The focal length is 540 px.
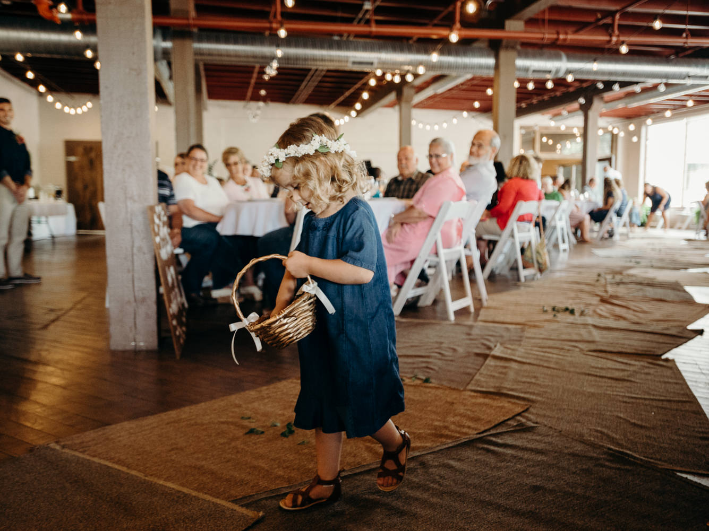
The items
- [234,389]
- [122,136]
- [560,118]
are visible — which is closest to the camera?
[234,389]

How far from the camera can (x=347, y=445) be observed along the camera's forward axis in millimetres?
1936

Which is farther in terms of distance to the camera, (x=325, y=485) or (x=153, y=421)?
(x=153, y=421)

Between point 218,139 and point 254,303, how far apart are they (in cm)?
1114

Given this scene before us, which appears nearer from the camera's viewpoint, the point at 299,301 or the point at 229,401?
the point at 299,301

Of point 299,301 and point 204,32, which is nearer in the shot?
point 299,301

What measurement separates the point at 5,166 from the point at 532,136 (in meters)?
17.2

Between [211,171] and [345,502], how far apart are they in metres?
5.00

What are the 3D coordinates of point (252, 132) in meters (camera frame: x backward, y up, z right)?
(-14.73, 3.65, -2.80)

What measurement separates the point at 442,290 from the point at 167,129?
10978 mm

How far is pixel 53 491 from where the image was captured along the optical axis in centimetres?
157

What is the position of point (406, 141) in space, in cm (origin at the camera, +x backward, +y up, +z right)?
(-1269, 291, 121)

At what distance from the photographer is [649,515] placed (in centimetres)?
148

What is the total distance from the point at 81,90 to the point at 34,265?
25.6 ft

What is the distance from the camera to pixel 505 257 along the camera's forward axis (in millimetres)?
6395

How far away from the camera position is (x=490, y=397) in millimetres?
2375

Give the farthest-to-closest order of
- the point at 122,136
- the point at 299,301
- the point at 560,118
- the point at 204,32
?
the point at 560,118, the point at 204,32, the point at 122,136, the point at 299,301

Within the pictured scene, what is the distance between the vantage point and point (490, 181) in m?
4.97

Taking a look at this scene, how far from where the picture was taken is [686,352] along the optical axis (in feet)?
10.1

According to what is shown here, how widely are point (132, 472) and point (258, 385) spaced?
34.5 inches

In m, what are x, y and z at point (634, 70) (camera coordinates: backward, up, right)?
(-9.20, 3.29, 4.71)

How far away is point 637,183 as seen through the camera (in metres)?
17.8

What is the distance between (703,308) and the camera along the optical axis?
425cm
